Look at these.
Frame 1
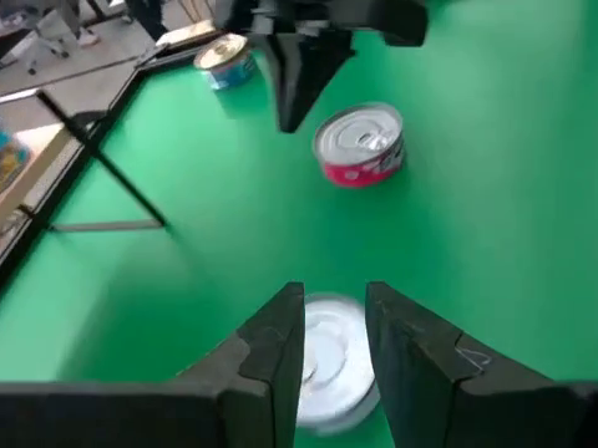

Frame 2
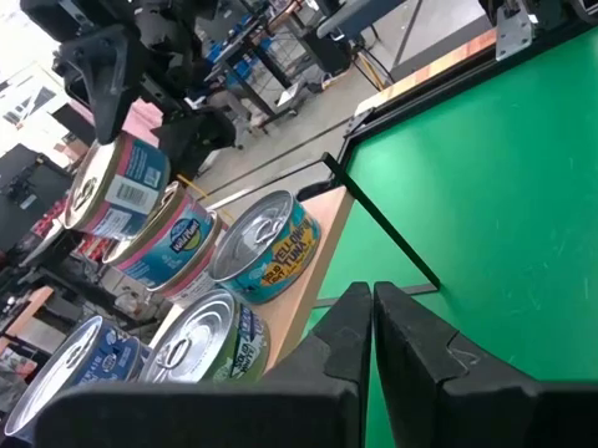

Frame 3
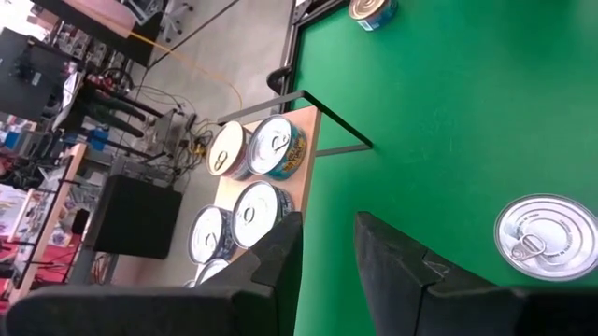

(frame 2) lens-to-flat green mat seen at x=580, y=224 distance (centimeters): 31.8
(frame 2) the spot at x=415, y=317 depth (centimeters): 7.9
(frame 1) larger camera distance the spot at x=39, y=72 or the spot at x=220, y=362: spot at x=39, y=72
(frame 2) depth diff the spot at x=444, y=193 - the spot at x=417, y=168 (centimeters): -7.6
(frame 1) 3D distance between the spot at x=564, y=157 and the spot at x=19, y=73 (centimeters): 515.4
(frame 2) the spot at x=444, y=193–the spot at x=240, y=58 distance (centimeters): 457.3
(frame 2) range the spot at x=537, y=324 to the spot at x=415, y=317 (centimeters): 27.1
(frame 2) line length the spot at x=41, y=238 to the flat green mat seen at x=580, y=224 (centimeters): 327.0
